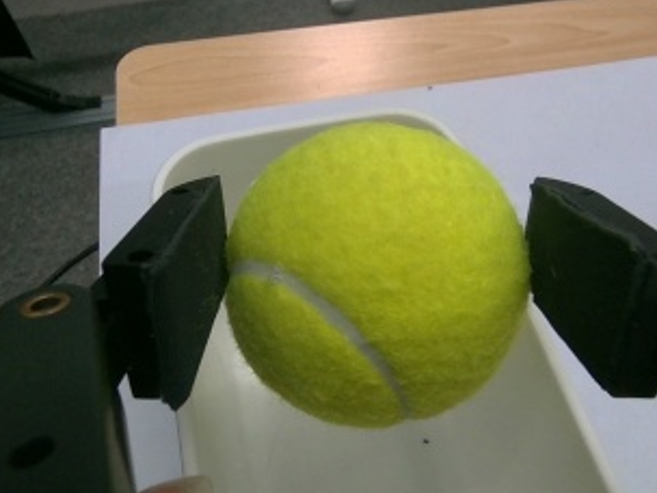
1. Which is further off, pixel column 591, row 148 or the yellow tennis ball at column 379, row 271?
pixel column 591, row 148
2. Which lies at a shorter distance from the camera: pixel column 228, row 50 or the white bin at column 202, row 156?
white bin at column 202, row 156
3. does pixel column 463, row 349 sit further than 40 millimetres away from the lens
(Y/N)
Y
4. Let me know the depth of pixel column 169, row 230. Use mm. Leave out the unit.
77
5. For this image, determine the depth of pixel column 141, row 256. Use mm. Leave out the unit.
72
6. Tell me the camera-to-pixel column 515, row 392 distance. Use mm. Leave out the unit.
138
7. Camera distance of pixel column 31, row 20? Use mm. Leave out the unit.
1366
